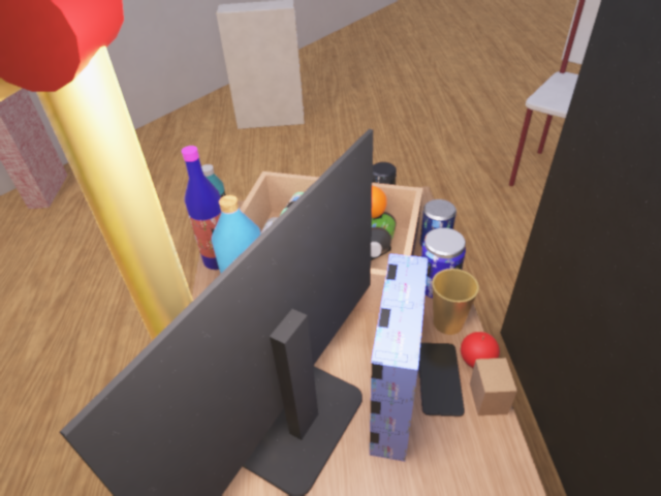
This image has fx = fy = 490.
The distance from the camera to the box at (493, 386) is 81.9 centimeters.
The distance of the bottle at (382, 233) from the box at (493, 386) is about 41.6 centimeters.
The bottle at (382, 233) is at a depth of 110.2 centimeters.
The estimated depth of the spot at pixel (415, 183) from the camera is 260.6 centimeters.
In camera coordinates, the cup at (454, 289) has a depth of 99.9 centimeters.
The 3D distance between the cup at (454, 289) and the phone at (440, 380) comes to 18.9 centimeters.
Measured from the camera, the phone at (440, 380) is 91.1 centimeters away.
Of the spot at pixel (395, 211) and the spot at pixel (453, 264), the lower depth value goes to the spot at pixel (453, 264).
